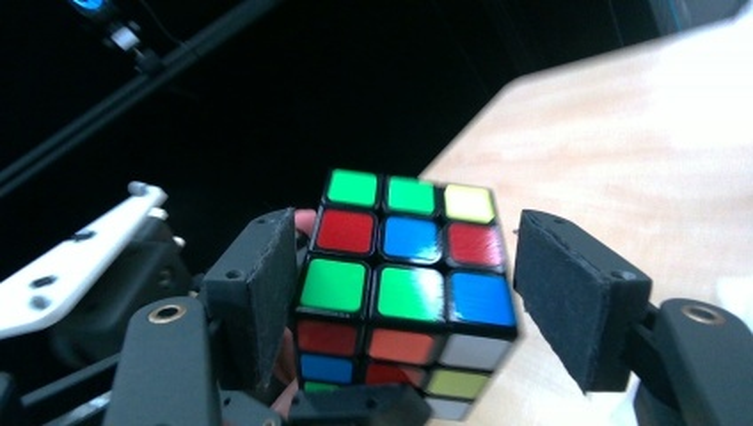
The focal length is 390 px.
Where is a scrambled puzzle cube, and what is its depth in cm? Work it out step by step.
Position in the image: (404, 309)
Endpoints: (302, 271), (513, 313)
Size in pixels = √((513 - 302)² + (313 - 271)²) = 215 px
True size ≈ 5.2 cm
Distance from the camera = focal length · true size / size in pixels = 390 · 5.2 / 215 = 9.4 cm
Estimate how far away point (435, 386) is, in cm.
12.2
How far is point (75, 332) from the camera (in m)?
0.122
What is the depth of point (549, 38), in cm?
129.1
